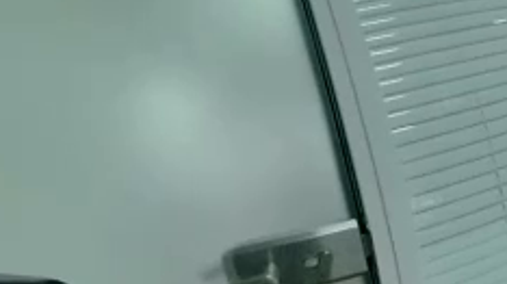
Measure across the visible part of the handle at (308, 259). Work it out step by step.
True size ~ 16.6 cm
Edges: (226, 276), (362, 248)
Apparent size = sqrt((362 - 226)**2 + (276 - 248)**2) = 139 px
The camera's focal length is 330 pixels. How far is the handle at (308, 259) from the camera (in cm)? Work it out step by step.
Distance from the camera = focal length * true size / apparent size = 330 * 16.6 / 139 = 39.4 cm
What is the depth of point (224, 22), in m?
0.419
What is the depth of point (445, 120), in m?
0.396
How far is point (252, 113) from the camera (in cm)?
40.7
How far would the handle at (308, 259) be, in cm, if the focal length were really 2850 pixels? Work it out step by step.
Distance from the camera = focal length * true size / apparent size = 2850 * 16.6 / 139 = 340.4 cm
